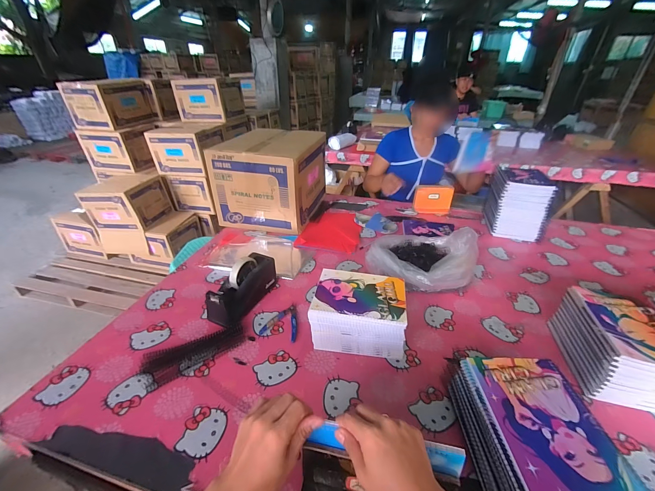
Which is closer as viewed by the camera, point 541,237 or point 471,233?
point 471,233

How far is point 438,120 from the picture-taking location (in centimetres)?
134.1

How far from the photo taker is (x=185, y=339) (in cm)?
66.5

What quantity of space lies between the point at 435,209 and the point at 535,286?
0.523 metres

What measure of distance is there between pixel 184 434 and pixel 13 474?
1.430 metres

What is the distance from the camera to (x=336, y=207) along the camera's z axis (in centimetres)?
132.8

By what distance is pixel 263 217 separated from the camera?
1088mm

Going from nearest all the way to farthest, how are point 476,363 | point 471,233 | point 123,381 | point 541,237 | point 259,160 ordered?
point 476,363 → point 123,381 → point 471,233 → point 259,160 → point 541,237

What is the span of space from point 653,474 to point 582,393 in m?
0.137

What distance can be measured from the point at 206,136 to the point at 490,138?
1937 mm

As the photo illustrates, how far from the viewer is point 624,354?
1.658 feet

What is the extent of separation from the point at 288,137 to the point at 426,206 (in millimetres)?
661

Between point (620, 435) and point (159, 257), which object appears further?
point (159, 257)

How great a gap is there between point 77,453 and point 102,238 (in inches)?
91.53

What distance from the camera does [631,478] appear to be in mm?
356

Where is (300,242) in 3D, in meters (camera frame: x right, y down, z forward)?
(-0.096, -0.010, 1.019)

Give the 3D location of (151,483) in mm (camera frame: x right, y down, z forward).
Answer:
(-270, 366, 435)

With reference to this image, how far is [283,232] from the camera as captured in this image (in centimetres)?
109.1

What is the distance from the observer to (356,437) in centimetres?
32.6

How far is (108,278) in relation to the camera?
2255mm

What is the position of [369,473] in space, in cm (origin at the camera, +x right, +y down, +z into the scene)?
(4.4, 24.3, 30.2)

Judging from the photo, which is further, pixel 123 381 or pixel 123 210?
pixel 123 210

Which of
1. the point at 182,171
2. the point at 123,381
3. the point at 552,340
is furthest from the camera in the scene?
the point at 182,171
